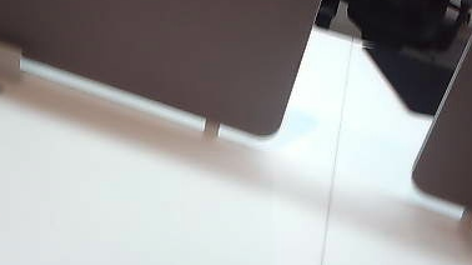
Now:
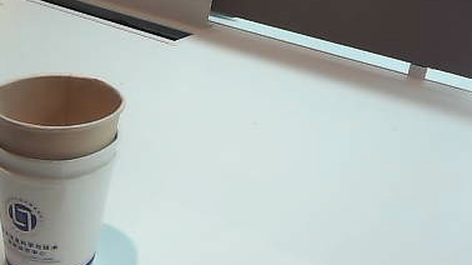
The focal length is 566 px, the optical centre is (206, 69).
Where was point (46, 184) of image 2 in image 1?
out of view
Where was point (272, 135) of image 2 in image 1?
[68, 233]
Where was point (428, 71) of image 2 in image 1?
[221, 127]
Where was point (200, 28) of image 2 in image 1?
[9, 80]
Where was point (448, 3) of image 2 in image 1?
[236, 75]
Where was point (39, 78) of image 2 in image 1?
out of view
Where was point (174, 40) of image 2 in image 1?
out of view
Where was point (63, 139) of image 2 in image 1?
out of view
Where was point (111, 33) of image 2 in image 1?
out of view
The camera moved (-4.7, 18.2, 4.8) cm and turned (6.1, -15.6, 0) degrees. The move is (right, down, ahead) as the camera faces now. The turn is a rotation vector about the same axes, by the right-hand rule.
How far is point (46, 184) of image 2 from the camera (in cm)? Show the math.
Same point in image 1: out of view, so can't triangulate
Depth ~ 30.7 cm
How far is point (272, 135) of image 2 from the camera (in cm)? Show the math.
Same point in image 1: (68, 233)
Lens distortion: small
Corrected for the turn = (68, 233) rotated by (-6.1, 15.6, 0) degrees = (223, 295)
Parallax in y = 295 - 135 = 160 px
Pixels from centre = 295 - 69 = 226 px
Depth = (focal length * move down - pixels from centre * move ahead) / parallax = (566 * 18.2 - 226 * 4.8) / 160 = (10301.2 - 1084.8) / 160 = 9216.4 / 160 = 57.6 cm
